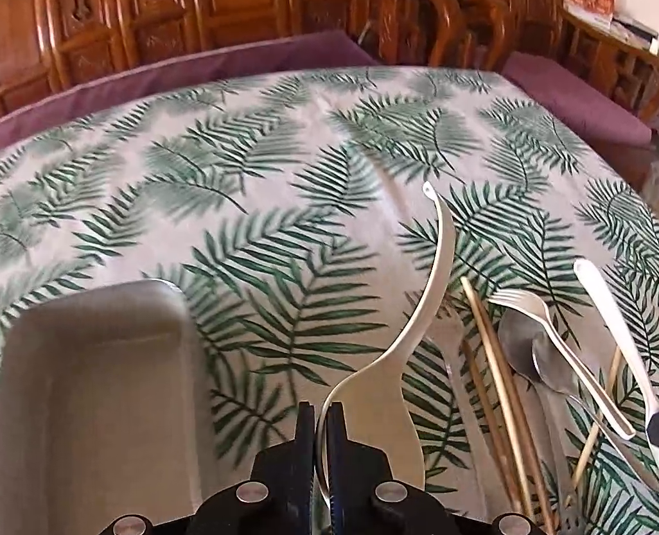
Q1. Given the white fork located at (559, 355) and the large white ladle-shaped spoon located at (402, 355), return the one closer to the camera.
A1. The large white ladle-shaped spoon.

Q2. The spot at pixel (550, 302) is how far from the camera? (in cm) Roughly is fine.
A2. ~27 centimeters.

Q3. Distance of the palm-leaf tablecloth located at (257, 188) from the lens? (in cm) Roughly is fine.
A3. ~34 centimeters.

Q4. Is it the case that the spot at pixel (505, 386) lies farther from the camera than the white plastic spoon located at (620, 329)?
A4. Yes.

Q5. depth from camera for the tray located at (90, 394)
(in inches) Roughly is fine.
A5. ~8 inches.

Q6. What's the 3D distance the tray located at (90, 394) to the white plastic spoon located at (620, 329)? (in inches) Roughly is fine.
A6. ~12 inches.

